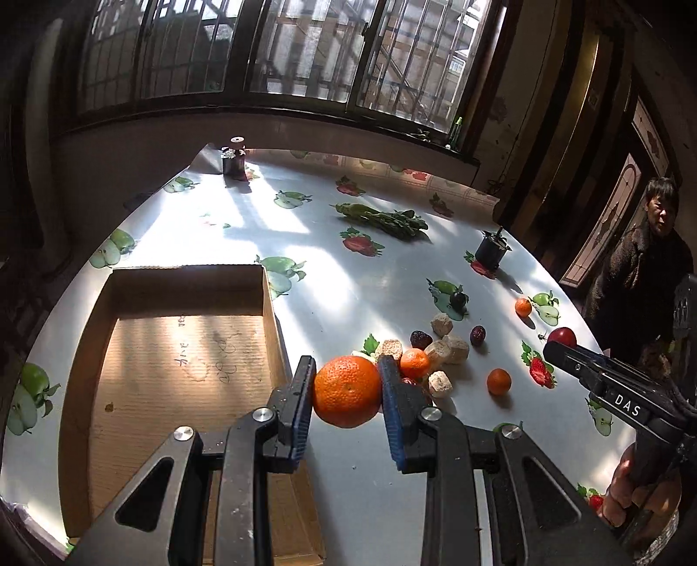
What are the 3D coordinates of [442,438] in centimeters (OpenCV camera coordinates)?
(2.7, 4.1, 6.5)

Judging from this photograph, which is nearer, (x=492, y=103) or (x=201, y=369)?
(x=201, y=369)

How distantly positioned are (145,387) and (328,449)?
17.6 centimetres

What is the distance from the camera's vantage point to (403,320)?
334 millimetres

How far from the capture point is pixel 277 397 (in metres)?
0.087

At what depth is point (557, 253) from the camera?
1347 millimetres

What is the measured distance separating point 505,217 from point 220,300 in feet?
5.243

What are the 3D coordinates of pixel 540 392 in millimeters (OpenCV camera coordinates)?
(273, 141, 287)

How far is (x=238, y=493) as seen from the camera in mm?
45

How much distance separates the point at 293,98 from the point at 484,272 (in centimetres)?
122.4

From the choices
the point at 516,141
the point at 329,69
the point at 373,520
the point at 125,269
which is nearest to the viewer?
the point at 373,520

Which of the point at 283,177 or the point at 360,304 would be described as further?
the point at 283,177

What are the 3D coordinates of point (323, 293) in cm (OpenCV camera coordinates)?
(-2.9, 0.0, 33.8)

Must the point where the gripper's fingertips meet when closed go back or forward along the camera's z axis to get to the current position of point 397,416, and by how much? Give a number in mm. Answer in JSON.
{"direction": "back", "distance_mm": 54}

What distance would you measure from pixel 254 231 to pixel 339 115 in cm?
107.2

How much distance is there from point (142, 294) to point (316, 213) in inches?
13.41

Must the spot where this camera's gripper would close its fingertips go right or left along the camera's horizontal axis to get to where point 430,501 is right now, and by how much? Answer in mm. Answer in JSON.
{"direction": "right", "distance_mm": 21}

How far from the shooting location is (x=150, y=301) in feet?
0.827

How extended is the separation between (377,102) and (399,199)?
0.871 metres

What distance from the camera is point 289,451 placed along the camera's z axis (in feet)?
0.216

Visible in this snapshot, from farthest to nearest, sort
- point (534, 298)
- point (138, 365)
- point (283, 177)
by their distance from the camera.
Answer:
point (283, 177) > point (534, 298) > point (138, 365)

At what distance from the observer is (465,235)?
1.986ft

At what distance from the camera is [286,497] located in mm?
158

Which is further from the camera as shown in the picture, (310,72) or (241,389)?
(310,72)

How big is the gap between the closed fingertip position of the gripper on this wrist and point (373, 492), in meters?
0.139

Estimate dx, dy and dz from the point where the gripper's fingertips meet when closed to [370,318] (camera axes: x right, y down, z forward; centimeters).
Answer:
(2.8, -0.4, 19.3)

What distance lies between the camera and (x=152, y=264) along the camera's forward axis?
0.300m
